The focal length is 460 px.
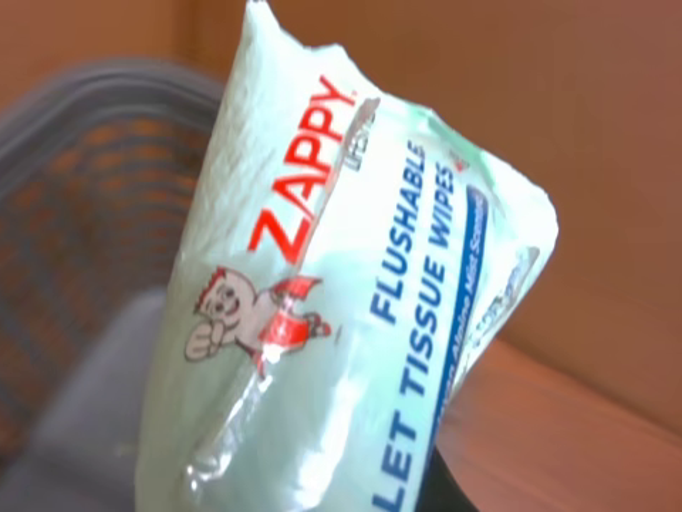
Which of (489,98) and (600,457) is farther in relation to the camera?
(600,457)

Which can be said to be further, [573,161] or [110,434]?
[573,161]

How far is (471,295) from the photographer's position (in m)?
0.07

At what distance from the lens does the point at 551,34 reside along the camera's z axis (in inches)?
15.31

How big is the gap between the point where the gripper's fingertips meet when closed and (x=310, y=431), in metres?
0.04

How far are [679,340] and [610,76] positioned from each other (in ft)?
0.99

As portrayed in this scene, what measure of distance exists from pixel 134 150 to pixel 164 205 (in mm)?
70

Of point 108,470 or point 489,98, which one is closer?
point 108,470

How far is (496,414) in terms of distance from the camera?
55.1 centimetres

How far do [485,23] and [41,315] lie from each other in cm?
43.4

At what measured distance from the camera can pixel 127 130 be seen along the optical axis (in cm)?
33.2

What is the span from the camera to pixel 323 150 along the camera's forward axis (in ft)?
0.22

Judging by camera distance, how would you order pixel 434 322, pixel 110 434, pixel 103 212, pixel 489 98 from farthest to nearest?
1. pixel 489 98
2. pixel 110 434
3. pixel 103 212
4. pixel 434 322

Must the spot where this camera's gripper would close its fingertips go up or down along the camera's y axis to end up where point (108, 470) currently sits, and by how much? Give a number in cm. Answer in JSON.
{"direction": "down", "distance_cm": 15.0}

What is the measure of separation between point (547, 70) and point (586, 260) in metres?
0.21

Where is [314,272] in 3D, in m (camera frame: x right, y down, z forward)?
(-0.004, 0.002, 0.061)

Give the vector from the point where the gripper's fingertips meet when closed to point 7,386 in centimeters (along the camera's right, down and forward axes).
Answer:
(-24.5, 6.5, 23.4)

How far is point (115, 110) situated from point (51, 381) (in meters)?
0.24

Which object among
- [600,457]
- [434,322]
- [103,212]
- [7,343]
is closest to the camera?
[434,322]

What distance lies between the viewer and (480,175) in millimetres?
79

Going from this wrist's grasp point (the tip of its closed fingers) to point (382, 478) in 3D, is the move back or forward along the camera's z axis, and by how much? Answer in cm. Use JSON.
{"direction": "back", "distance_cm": 4.0}

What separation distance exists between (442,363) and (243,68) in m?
0.06

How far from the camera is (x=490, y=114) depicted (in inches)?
17.67

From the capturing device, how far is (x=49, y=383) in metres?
0.38

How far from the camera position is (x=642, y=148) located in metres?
0.41

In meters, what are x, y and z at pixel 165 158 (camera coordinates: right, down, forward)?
(-0.143, -0.079, 0.365)

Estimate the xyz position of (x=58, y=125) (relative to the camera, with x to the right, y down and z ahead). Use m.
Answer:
(-0.183, -0.085, 0.285)
